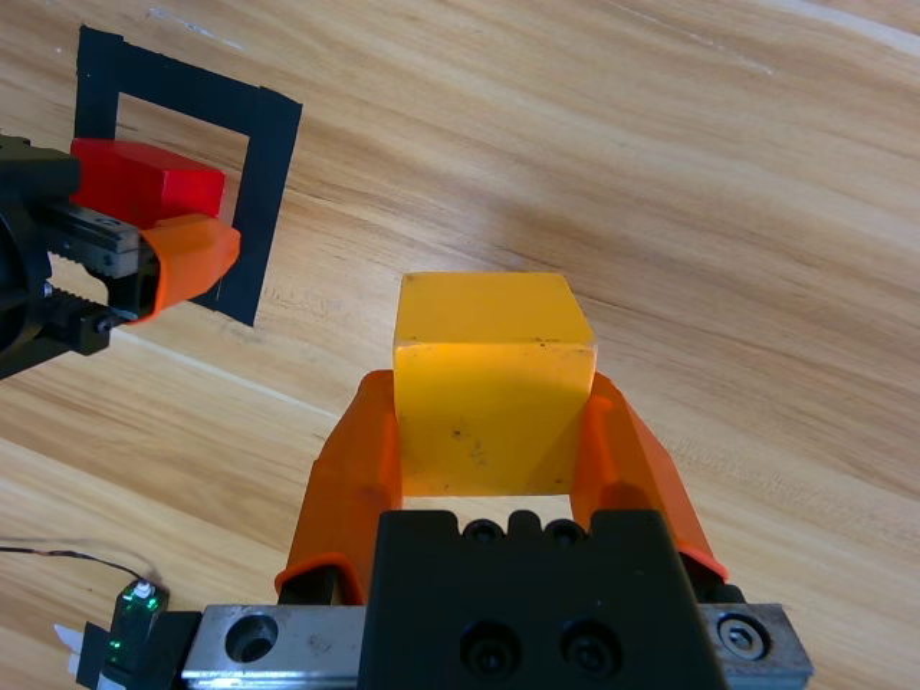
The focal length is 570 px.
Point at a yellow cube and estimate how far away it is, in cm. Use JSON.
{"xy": [493, 348], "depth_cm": 11.9}
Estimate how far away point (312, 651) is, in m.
0.074
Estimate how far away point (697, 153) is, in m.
0.213
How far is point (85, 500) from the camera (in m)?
0.317
